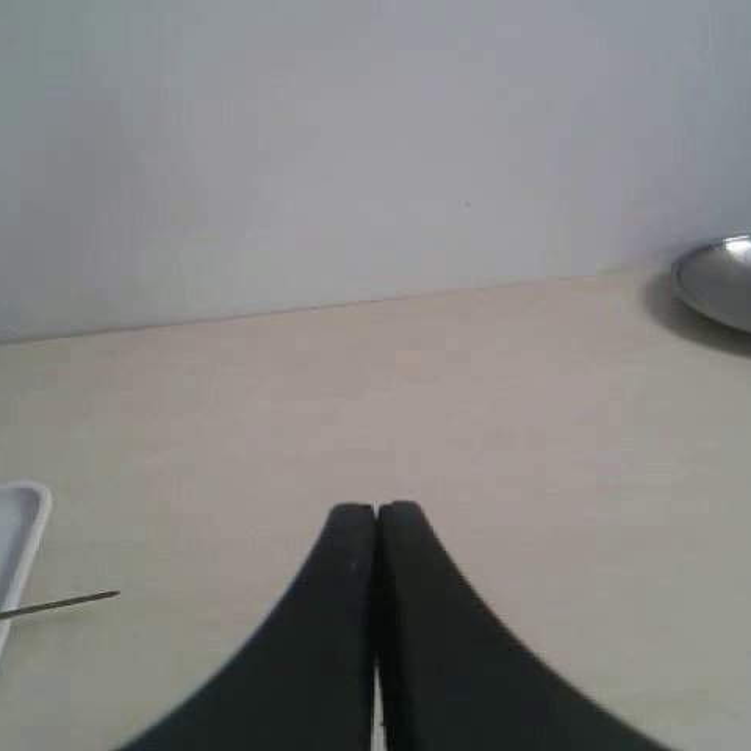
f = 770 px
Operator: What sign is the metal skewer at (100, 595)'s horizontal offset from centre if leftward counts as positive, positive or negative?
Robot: Positive.
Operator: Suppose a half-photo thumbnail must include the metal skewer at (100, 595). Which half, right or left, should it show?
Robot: Left.
